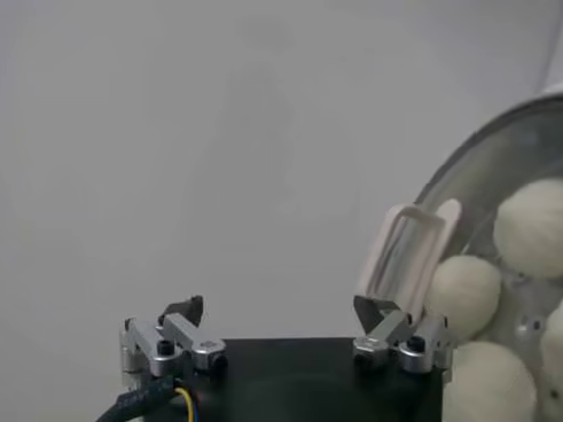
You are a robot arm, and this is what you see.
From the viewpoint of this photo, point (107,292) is 55.0 cm away.
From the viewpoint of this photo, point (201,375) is 14.9 cm away.
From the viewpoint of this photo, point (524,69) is 70.2 cm away.
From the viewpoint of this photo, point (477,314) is 33.5 cm away.
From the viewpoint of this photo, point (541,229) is 27.9 cm away.
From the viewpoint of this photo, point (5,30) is 59.4 cm away.
